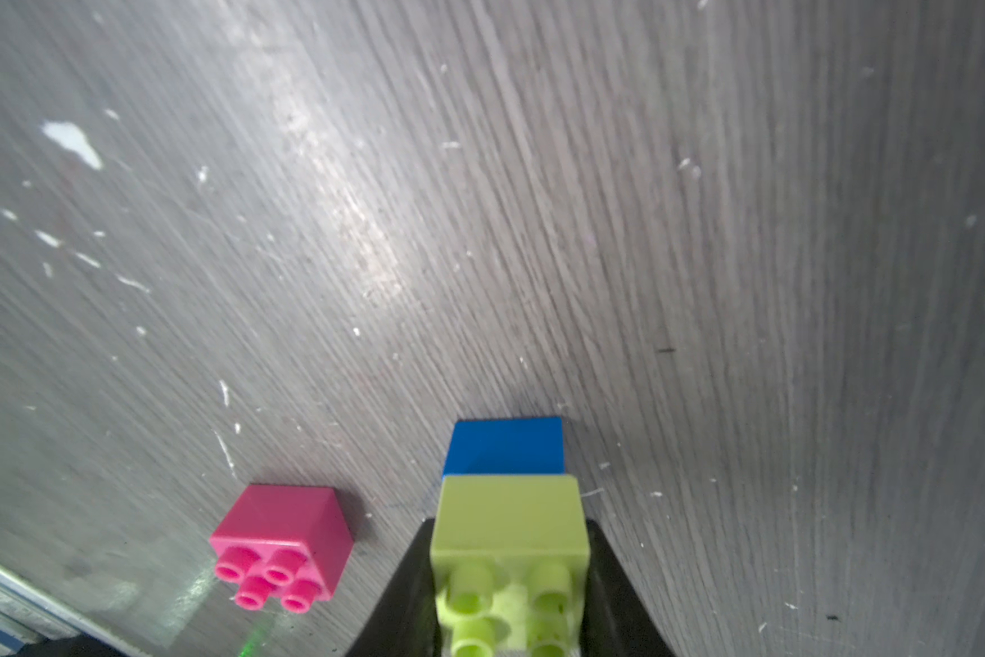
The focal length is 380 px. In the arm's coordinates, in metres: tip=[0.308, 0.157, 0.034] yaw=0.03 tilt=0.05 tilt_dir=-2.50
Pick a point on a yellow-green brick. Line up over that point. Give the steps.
Yellow-green brick: pixel (507, 508)
Spot straight below the gripper: (522, 538)
Offset right in the image ≈ -0.003 m
Offset up in the image ≈ 0.015 m
Image right, in the arm's axes = (cos(yaw), sin(yaw)) = (cos(0.03), sin(0.03)) = (1.000, 0.030)
Image up, in the arm's axes = (-sin(yaw), cos(yaw)) = (-0.030, 1.000)
Move = offset right × image right + offset up × image up = -0.003 × (1.000, 0.030) + 0.015 × (-0.030, 1.000) = (-0.003, 0.015) m
Goal = tip + move = (0.308, 0.157) + (-0.003, 0.015) = (0.305, 0.172) m
Length of the move = √((-0.003)² + 0.015²) = 0.015 m
Lined up before the move (within 0.02 m)? 0.015 < 0.02, so yes
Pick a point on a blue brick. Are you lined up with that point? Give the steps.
Blue brick: pixel (505, 448)
Spot straight below the gripper: (522, 538)
Offset right in the image ≈ -0.006 m
Offset up in the image ≈ 0.012 m
Image right, in the arm's axes = (cos(yaw), sin(yaw)) = (cos(0.03), sin(0.03)) = (1.000, 0.030)
Image up, in the arm's axes = (-sin(yaw), cos(yaw)) = (-0.030, 1.000)
Move = offset right × image right + offset up × image up = -0.006 × (1.000, 0.030) + 0.012 × (-0.030, 1.000) = (-0.006, 0.012) m
Goal = tip + move = (0.308, 0.157) + (-0.006, 0.012) = (0.302, 0.169) m
Length of the move = √((-0.006)² + 0.012²) = 0.013 m
Lined up (within 0.02 m)? 0.013 < 0.02, so yes
